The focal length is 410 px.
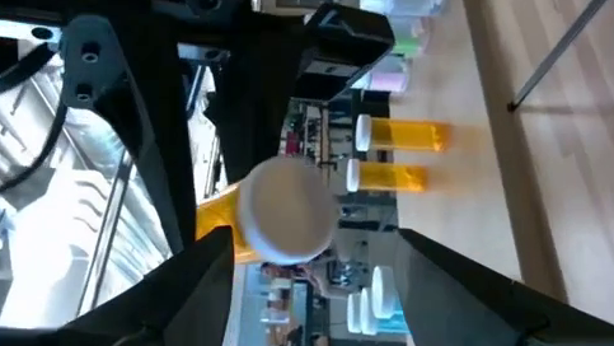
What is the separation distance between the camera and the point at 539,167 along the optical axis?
442 millimetres

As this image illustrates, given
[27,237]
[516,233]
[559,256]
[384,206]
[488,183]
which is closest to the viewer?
[516,233]

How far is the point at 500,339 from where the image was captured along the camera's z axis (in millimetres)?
66

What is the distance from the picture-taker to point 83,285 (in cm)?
290.6

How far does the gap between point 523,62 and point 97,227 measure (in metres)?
3.225

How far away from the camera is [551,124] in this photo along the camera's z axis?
427 millimetres

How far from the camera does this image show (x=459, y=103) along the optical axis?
282mm

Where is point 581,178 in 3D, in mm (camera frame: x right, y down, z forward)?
(244, 5, 378)

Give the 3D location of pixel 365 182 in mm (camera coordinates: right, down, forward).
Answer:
(47, 8, 342)

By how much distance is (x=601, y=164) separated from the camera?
0.355 m

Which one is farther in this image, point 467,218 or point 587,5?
point 587,5

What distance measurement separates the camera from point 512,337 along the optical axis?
0.063 meters

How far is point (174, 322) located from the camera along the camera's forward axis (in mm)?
59

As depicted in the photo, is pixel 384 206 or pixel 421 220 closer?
pixel 421 220

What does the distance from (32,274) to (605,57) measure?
298.9cm

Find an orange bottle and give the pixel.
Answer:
(284, 210)

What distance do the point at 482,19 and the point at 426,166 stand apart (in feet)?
0.383

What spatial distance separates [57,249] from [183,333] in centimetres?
315.1
